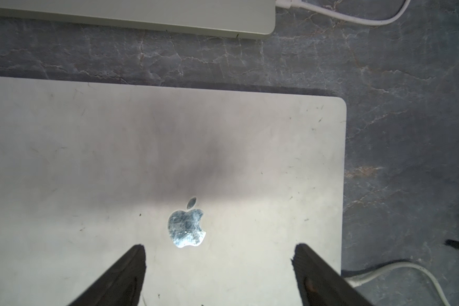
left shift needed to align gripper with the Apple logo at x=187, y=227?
yes
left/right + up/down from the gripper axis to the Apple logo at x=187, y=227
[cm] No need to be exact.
left by 2 centimetres, down by 3 centimetres
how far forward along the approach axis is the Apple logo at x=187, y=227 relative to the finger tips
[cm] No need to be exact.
4 centimetres
